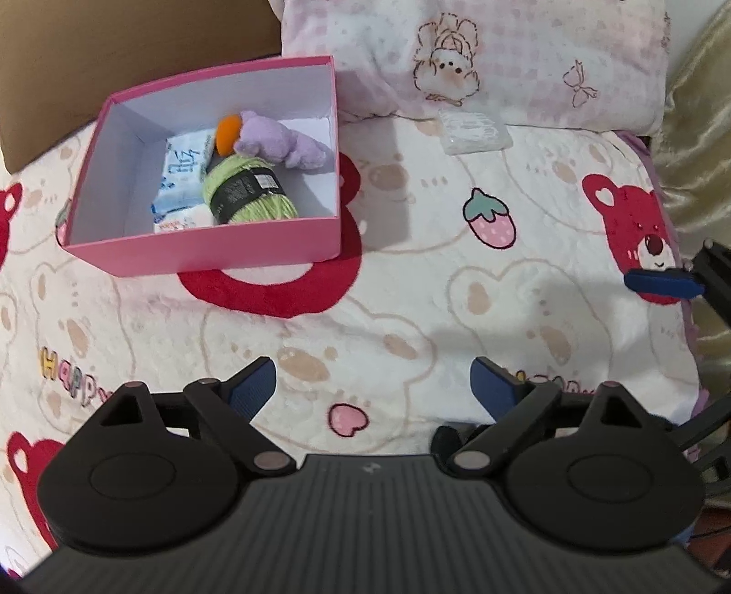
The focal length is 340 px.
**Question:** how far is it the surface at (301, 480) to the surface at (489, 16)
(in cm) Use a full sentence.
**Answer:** A straight line from the surface at (301, 480) to the surface at (489, 16) would be 50.9 cm long.

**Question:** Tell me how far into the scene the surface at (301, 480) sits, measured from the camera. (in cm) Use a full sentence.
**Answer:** The z-distance from the camera to the surface at (301, 480) is 5.5 cm.

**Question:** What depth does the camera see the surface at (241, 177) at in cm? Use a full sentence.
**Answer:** The distance from the camera to the surface at (241, 177) is 30.8 cm.

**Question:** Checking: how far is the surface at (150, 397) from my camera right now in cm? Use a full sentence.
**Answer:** The distance between the lens and the surface at (150, 397) is 7.7 cm.

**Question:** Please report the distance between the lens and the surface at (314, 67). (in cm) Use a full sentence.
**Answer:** In camera coordinates, the surface at (314, 67) has a depth of 33.1 cm.

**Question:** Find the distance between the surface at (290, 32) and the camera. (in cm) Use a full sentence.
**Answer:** The distance between the camera and the surface at (290, 32) comes out to 33.9 cm.

